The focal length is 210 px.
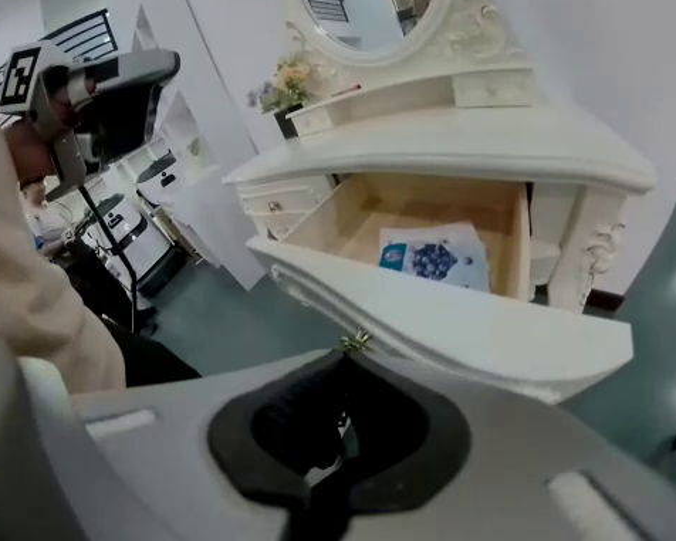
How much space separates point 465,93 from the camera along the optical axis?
1.113 ft

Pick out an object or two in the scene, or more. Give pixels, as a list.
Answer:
- small brass knob (354,341)

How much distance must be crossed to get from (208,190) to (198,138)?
0.798 metres

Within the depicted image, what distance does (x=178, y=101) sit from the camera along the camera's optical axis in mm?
930

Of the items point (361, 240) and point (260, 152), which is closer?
point (361, 240)

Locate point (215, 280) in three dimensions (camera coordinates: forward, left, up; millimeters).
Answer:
(1672, 1023, -100)

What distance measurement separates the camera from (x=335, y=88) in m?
0.593

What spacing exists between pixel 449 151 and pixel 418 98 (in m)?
0.432

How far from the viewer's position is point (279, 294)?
4.228 feet

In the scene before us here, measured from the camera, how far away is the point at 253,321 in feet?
4.022

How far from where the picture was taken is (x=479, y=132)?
251 mm

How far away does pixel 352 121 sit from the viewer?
23.53 inches

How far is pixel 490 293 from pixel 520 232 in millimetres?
88

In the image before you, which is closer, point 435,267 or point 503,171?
point 503,171

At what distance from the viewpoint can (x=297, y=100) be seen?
0.651 meters

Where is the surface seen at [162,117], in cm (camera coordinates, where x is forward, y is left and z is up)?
(114.7, 139.3, 113.9)

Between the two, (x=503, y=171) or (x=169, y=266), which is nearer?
(x=503, y=171)

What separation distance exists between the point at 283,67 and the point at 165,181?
2163 mm
